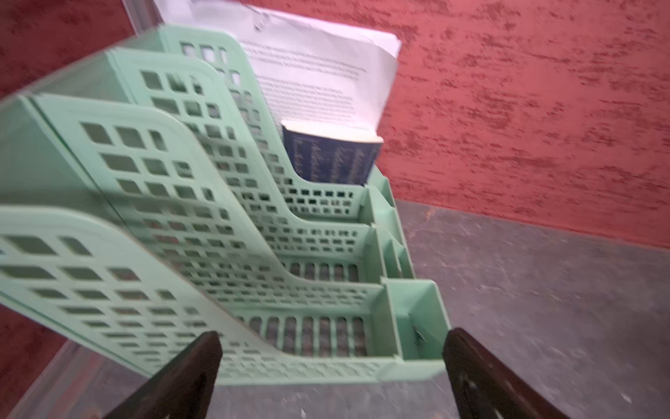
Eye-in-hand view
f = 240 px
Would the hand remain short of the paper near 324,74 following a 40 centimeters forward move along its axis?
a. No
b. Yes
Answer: a
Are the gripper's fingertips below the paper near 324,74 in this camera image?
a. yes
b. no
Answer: a
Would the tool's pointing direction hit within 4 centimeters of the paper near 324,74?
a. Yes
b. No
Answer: b
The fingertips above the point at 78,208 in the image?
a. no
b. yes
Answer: a
